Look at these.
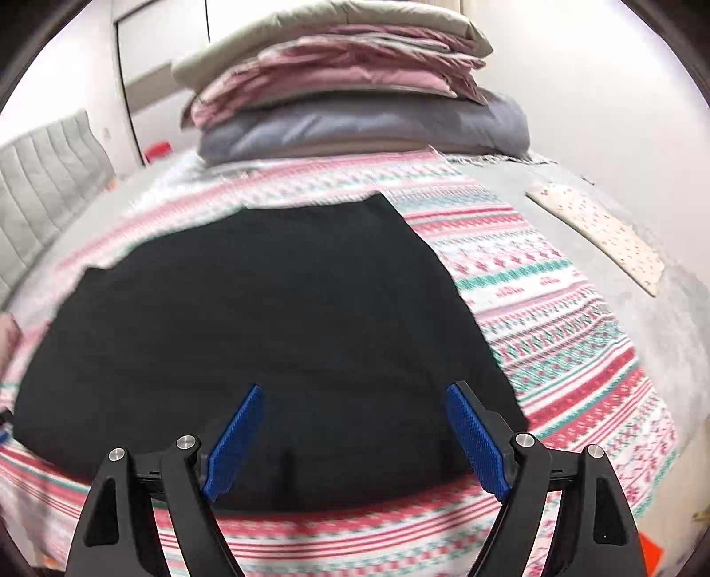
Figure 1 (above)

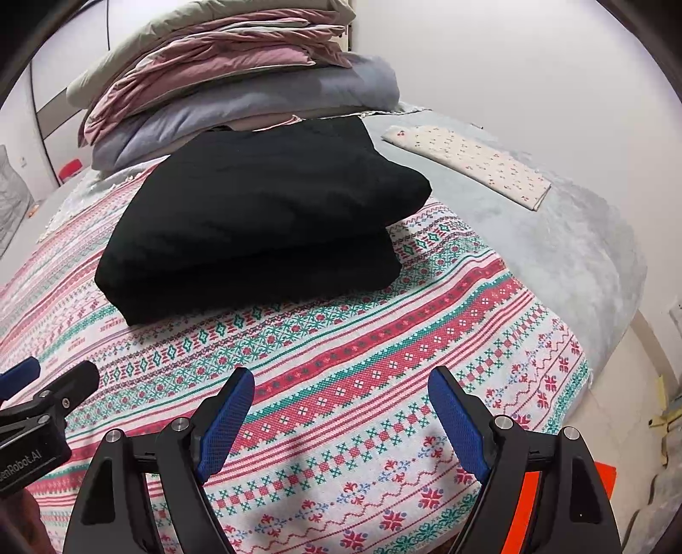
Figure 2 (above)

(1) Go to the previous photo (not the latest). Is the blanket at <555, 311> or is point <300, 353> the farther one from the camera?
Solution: the blanket at <555, 311>
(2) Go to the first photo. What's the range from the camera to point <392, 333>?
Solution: Close to 23 centimetres.
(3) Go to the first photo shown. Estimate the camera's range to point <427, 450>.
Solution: Close to 17 centimetres.
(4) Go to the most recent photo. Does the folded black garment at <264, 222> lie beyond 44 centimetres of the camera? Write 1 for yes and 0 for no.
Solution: 0
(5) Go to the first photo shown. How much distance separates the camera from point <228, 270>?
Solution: Around 29 centimetres.
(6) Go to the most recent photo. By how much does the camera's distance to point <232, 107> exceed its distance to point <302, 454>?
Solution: That's about 34 centimetres.
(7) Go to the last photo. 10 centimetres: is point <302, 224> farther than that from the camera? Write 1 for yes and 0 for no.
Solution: 1
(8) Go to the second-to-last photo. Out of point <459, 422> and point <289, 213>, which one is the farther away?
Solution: I think point <289, 213>.
